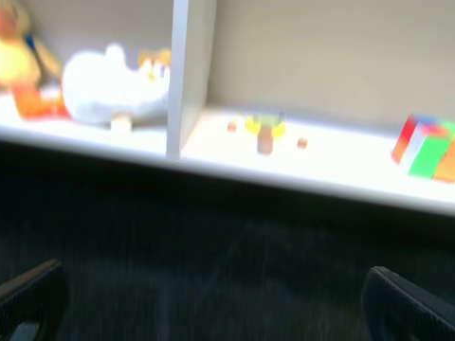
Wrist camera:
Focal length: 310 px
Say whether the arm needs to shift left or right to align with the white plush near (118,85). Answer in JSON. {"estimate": "left"}
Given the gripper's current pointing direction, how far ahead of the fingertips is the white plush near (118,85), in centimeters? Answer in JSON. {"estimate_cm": 23.7}
